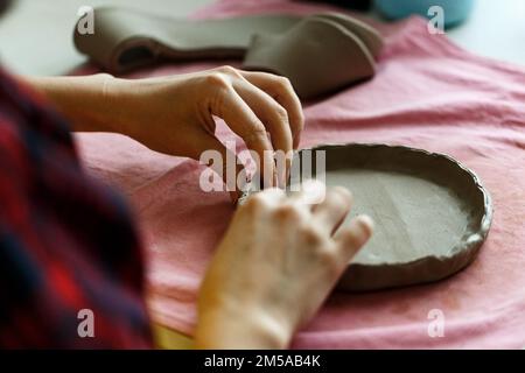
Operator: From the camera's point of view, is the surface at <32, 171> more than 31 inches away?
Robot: No.
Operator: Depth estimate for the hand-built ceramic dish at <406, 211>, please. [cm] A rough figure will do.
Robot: Maybe 84 centimeters.
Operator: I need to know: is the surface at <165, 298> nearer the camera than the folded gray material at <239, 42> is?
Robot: Yes.
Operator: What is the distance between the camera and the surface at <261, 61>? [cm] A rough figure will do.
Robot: 106 centimeters or so.
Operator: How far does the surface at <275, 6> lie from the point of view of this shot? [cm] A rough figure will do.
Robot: The camera is 125 centimeters from the surface at <275, 6>.
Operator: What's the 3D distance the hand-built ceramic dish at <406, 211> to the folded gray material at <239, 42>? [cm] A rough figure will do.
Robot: 35 centimeters
